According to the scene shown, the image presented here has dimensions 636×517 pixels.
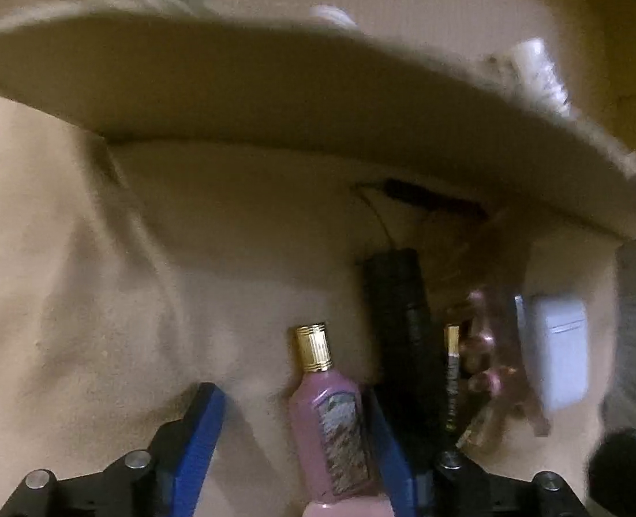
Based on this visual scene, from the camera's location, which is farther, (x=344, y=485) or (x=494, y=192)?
(x=494, y=192)

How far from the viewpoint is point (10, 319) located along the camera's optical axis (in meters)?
0.09

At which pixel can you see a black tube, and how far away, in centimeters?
(401,321), 11.2 centimeters

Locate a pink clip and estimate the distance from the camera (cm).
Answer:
[490,367], 12.4 cm

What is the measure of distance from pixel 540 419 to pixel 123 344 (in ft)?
0.56

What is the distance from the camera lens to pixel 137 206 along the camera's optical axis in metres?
0.11

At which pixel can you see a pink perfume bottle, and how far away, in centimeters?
[335, 437], 10.1 centimeters

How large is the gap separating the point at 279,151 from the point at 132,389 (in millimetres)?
95

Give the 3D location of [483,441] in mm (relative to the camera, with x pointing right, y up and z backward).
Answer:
(72, -75, -125)

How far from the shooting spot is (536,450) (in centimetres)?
13.1

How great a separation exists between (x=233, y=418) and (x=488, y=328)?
10.1 centimetres

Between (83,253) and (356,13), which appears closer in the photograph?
(83,253)

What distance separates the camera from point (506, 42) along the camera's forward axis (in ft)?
0.46

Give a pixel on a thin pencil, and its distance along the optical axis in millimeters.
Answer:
[453, 367], 122 millimeters

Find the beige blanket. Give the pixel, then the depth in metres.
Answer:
[40,310], 0.095 metres

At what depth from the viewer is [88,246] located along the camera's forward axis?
102 millimetres

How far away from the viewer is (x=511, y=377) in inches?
4.87

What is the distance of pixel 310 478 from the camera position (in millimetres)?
103

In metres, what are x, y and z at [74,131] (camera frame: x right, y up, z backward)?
(-0.089, 0.051, -0.105)

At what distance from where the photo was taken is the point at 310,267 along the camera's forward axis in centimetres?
11.8

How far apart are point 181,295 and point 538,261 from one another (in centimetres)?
14.9
